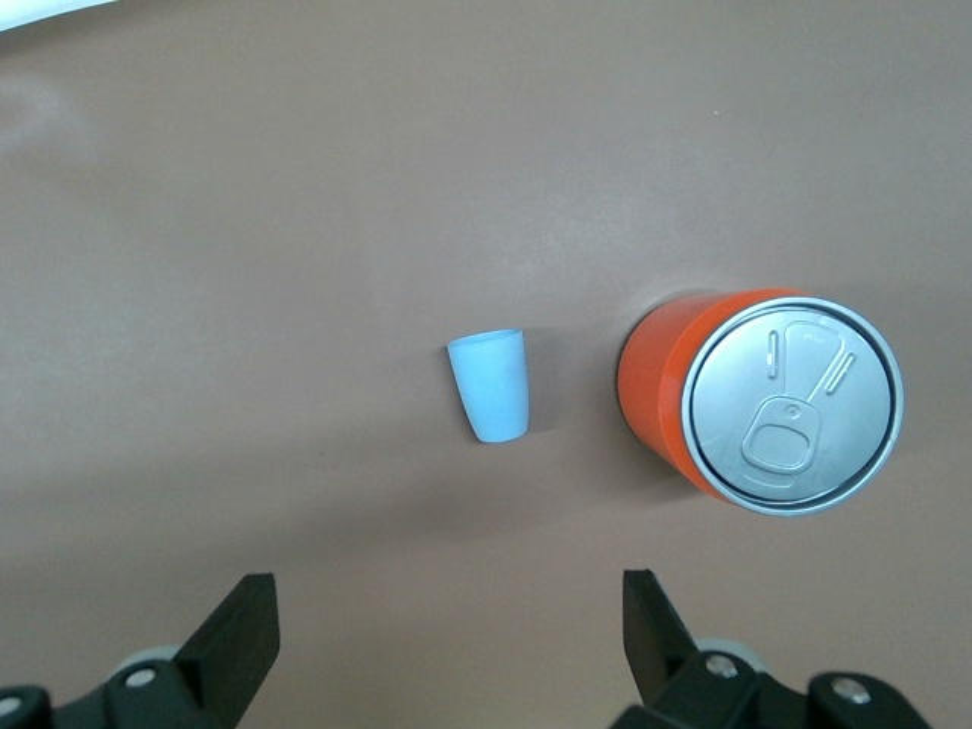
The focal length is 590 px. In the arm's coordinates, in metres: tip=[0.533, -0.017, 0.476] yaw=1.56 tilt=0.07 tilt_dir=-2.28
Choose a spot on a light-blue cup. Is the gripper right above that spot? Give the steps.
Light-blue cup: at (488, 360)
Spot straight below the gripper: (496, 396)
Error right in the picture ≈ -0.007 m
Error up in the picture ≈ 0.036 m
Picture right, in the arm's axes = (cos(yaw), sin(yaw)) = (cos(1.56), sin(1.56)) = (0.011, 1.000)
Picture up, in the arm's axes = (-sin(yaw), cos(yaw)) = (-1.000, 0.011)
Move = error right × picture right + error up × picture up = -0.007 × (0.011, 1.000) + 0.036 × (-1.000, 0.011) = (-0.036, -0.007) m
New position = tip + move = (0.533, -0.017) + (-0.036, -0.007) = (0.497, -0.024) m
Distance to move = √((-0.036)² + (-0.007)²) = 0.037 m
Lined up (within 0.02 m)? 0.037 ≥ 0.02, so no
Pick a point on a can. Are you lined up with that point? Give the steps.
Can: at (764, 391)
Spot straight below the gripper: (496, 396)
Error right in the picture ≈ 0.204 m
Error up in the picture ≈ 0.020 m
Picture right, in the arm's axes = (cos(yaw), sin(yaw)) = (cos(1.56), sin(1.56)) = (0.011, 1.000)
Picture up, in the arm's axes = (-sin(yaw), cos(yaw)) = (-1.000, 0.011)
Move = error right × picture right + error up × picture up = 0.204 × (0.011, 1.000) + 0.020 × (-1.000, 0.011) = (-0.018, 0.204) m
New position = tip + move = (0.533, -0.017) + (-0.018, 0.204) = (0.515, 0.187) m
Distance to move = √((-0.018)² + 0.204²) = 0.205 m
Lined up (within 0.02 m)? 0.205 ≥ 0.02, so no
